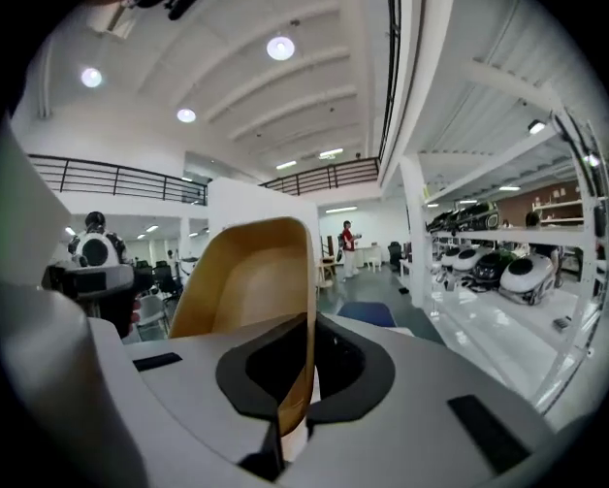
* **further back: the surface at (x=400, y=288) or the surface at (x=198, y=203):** surface at (x=198, y=203)
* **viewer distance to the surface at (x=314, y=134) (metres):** 5.77
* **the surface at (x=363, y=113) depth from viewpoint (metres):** 4.30
